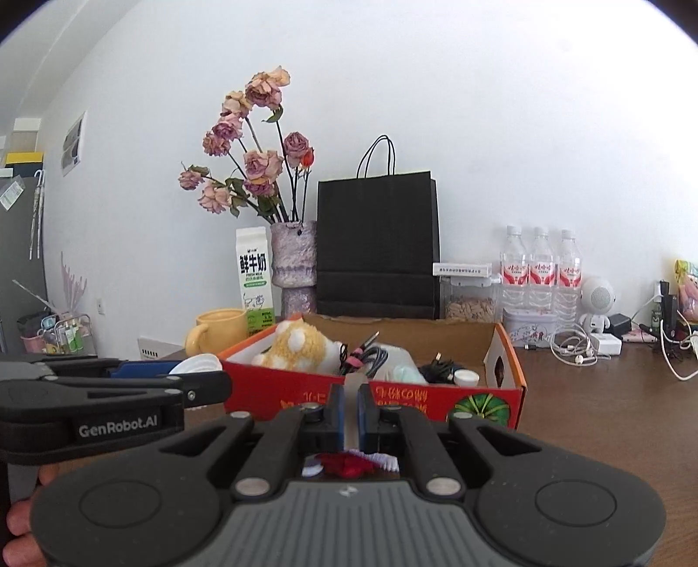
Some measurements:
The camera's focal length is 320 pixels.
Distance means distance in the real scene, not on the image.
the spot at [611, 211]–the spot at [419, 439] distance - 30.6 inches
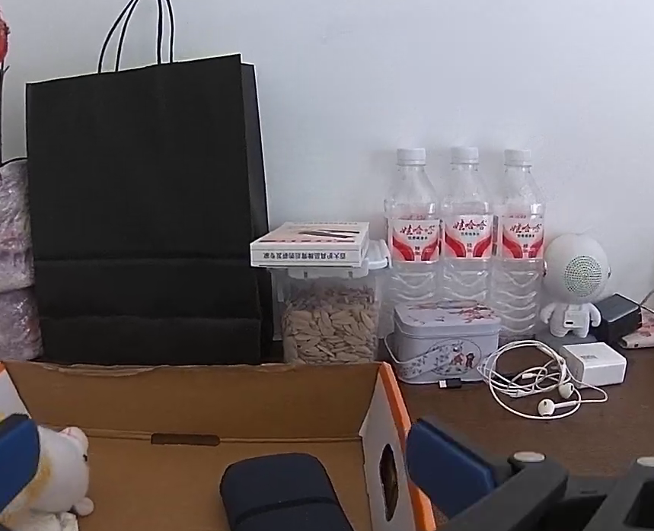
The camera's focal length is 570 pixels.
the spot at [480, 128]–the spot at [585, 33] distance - 7.7 inches
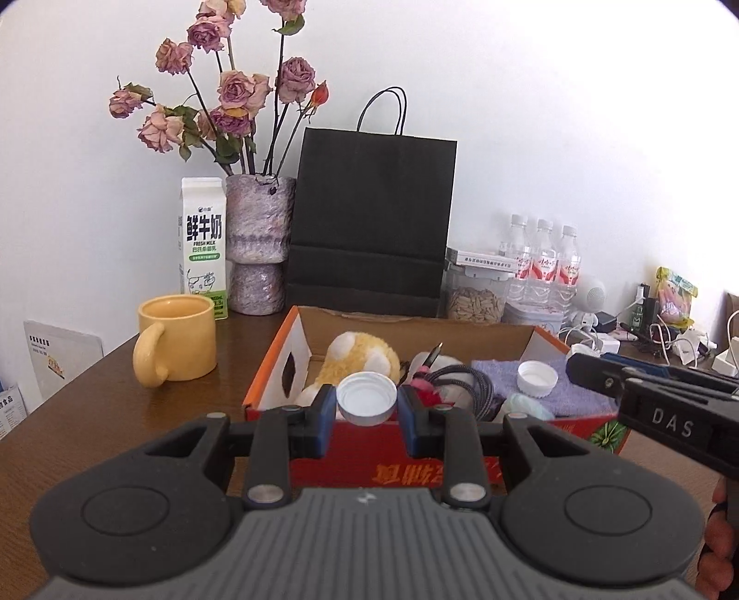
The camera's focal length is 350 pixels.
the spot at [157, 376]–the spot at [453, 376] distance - 11.7 inches
